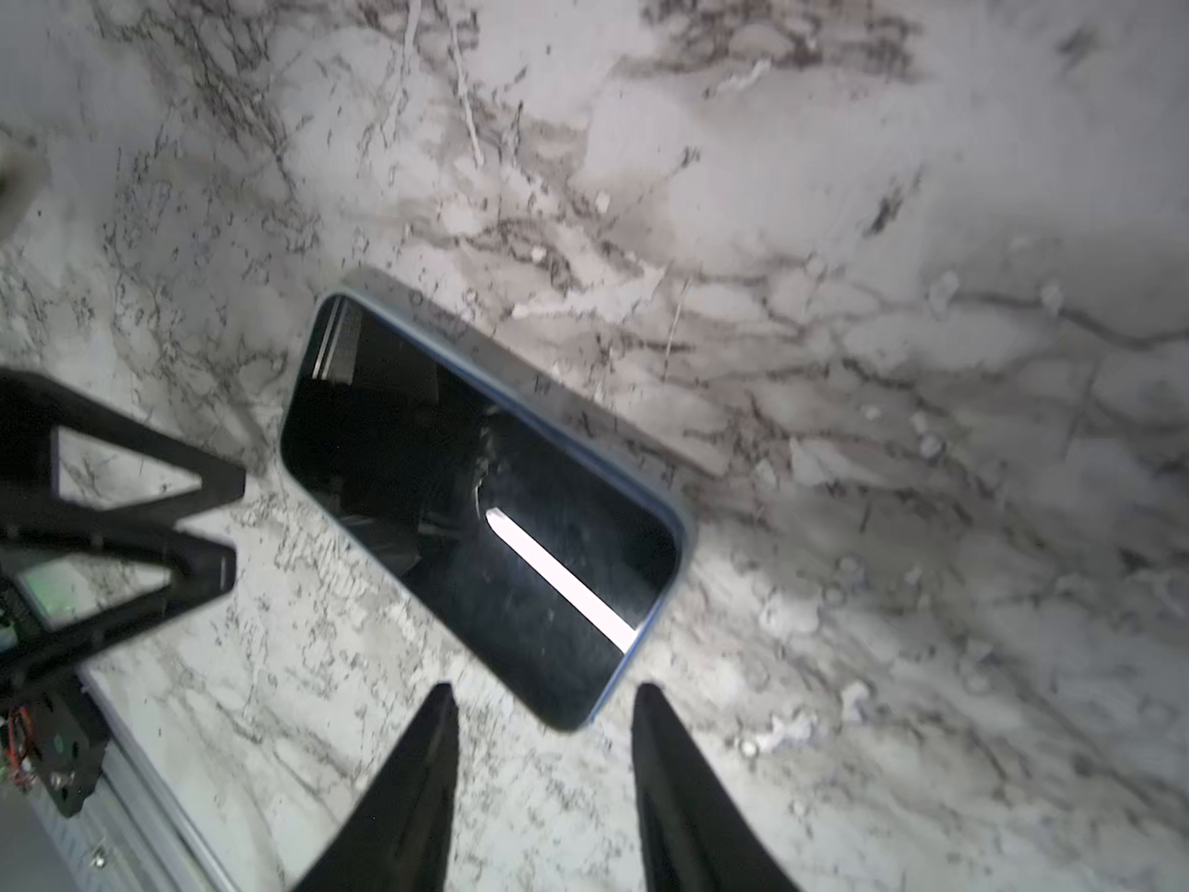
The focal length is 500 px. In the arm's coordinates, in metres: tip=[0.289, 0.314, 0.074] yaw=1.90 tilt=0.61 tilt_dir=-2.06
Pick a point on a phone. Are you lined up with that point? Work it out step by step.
Phone: pixel (524, 534)
Going straight down, the gripper lands at: (612, 622)
Offset right in the picture ≈ -0.027 m
Offset up in the picture ≈ 0.020 m
Picture right, in the arm's axes = (cos(yaw), sin(yaw)) = (cos(1.90), sin(1.90)) = (-0.323, 0.946)
Picture up, in the arm's axes = (-sin(yaw), cos(yaw)) = (-0.946, -0.323)
Move = offset right × picture right + offset up × picture up = -0.027 × (-0.323, 0.946) + 0.020 × (-0.946, -0.323) = (-0.010, -0.032) m
New position = tip + move = (0.289, 0.314) + (-0.010, -0.032) = (0.279, 0.282) m
Length of the move = √((-0.010)² + (-0.032)²) = 0.034 m
Lined up (within 0.02 m)? 0.034 ≥ 0.02, so no
